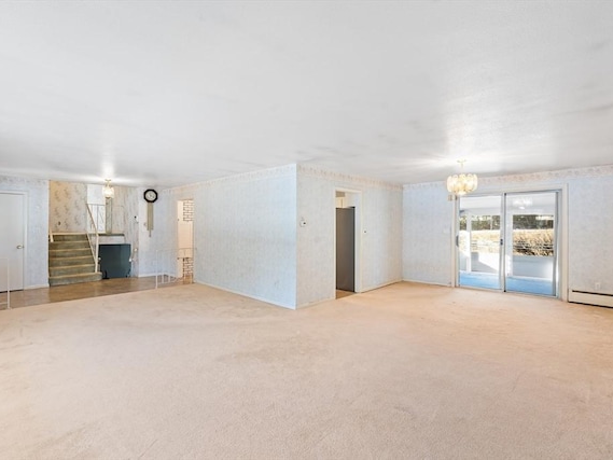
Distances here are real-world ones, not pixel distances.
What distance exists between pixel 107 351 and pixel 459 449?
3461 millimetres

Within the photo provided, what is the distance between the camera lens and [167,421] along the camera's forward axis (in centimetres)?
224

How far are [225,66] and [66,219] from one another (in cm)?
1053

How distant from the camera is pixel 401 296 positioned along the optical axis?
6.32 meters

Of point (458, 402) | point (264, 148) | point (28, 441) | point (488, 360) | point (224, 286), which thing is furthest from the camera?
point (224, 286)

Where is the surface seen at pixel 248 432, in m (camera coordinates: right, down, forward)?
(-0.40, 1.37, 2.14)

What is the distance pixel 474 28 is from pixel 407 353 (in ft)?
9.92

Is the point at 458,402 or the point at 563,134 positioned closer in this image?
the point at 458,402

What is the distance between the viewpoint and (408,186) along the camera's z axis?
8012 millimetres

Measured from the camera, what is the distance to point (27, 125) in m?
3.18

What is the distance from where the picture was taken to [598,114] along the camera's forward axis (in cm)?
298

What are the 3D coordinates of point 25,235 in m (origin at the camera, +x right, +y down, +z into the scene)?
(-6.10, 0.12, 6.75)

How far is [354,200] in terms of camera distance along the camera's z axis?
6736mm

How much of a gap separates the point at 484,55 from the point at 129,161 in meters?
4.95

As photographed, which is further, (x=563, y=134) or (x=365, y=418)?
(x=563, y=134)

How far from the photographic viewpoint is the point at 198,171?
6043 millimetres

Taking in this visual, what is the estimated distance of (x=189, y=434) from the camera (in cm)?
211

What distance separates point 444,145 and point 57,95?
4059 mm

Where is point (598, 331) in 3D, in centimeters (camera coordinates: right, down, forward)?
(388, 135, 429)

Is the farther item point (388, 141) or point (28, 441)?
point (388, 141)

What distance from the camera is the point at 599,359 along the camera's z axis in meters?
3.39

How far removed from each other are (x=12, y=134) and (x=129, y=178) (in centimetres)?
349

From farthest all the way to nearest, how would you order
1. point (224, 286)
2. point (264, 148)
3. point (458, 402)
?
point (224, 286), point (264, 148), point (458, 402)
